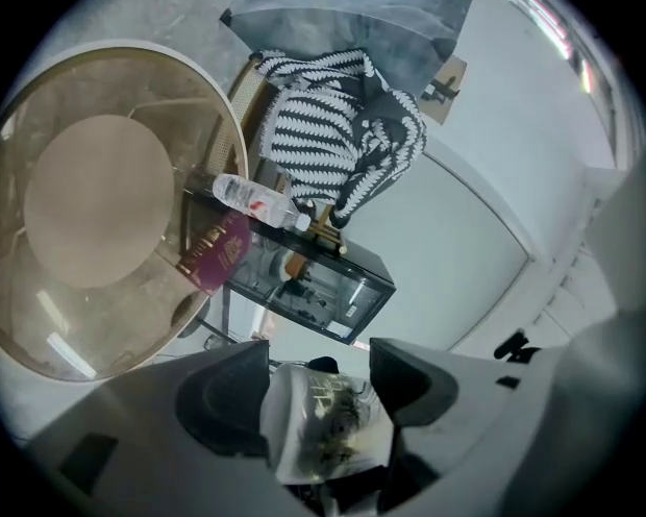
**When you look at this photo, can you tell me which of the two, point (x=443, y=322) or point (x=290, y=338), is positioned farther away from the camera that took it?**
point (x=290, y=338)

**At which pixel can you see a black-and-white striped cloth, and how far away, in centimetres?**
(x=328, y=130), 48.7 cm

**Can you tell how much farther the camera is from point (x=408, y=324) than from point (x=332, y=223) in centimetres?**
71.0

